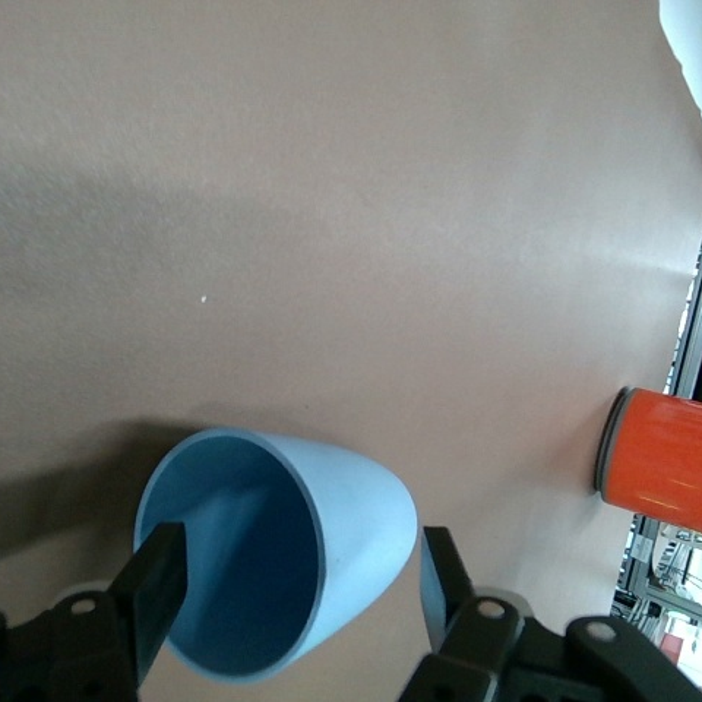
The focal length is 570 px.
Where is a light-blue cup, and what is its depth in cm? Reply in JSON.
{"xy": [300, 527], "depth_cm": 24.0}
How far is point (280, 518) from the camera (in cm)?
23.3
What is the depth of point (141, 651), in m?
0.123
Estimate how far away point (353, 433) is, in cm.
28.9
